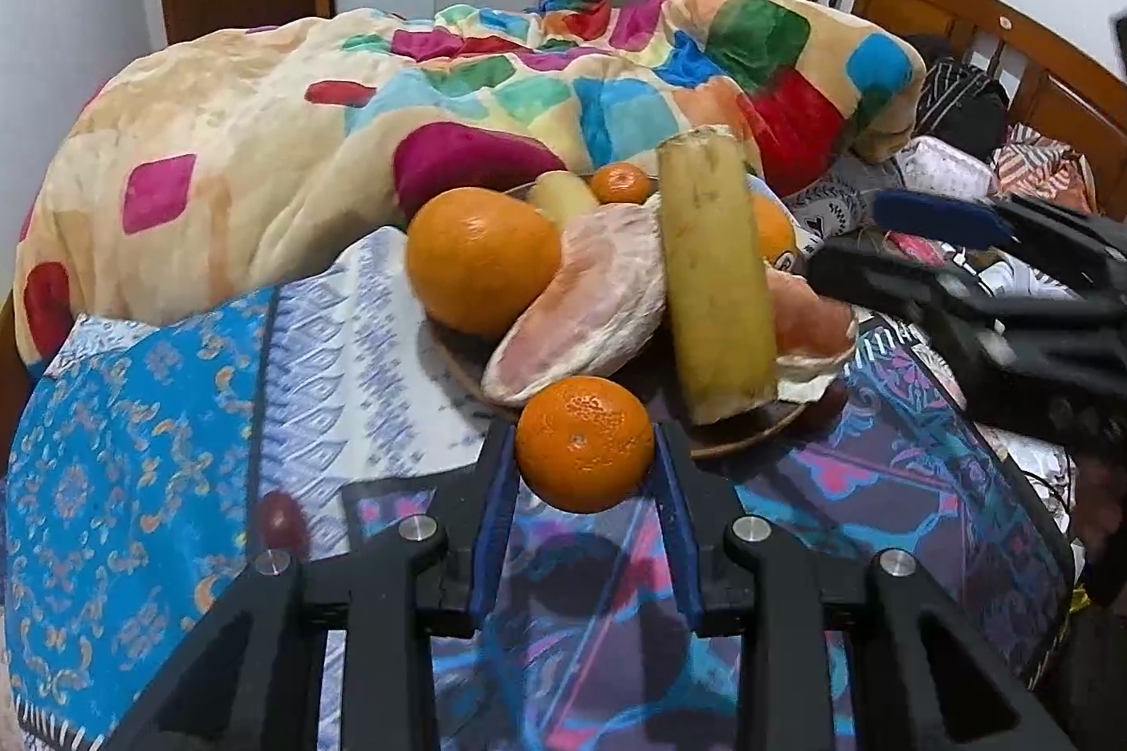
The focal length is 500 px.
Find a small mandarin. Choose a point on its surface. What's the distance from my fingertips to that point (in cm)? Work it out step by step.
Where the fingertips would meet: pixel (588, 438), depth ~ 13.1 cm
Small mandarin: pixel (585, 444), depth ~ 10.6 cm
Forward = object depth - fingertip depth = 10.6 - 13.1 = -2.5 cm
Right of the fingertips ~ -0.1 cm
Down from the fingertips ~ -0.5 cm
Total distance = sqrt(forward**2 + right**2 + down**2) = sqrt((-2.5)**2 + (-0.1)**2 + (-0.5)**2) = 2.6 cm
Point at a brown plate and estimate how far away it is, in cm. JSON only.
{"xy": [748, 436], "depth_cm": 16.8}
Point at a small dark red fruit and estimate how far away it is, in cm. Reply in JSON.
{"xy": [282, 520], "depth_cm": 13.7}
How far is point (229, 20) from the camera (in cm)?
161.4
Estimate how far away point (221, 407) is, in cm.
17.2
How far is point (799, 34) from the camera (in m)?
0.538
